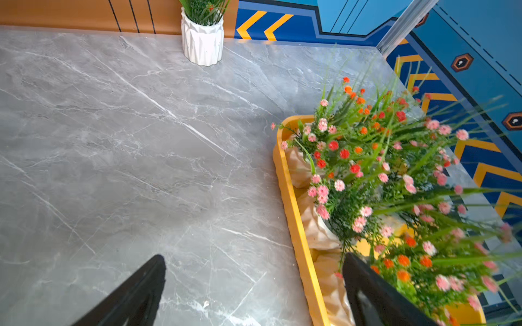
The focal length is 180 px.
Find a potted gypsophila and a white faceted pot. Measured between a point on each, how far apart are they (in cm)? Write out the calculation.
Potted gypsophila: at (202, 12), depth ≈ 33.4 cm
White faceted pot: at (202, 38), depth ≈ 36.8 cm
Gap in the image plane ≈ 2.6 cm
Depth gap = 36.8 − 33.4 = 3.4 cm
Distance = √(gap in the image plane² + depth gap²) = √(2.6² + 3.4²) = 4.3 cm
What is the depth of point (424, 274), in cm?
16.2
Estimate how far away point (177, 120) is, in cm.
34.5
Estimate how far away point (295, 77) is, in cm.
48.7
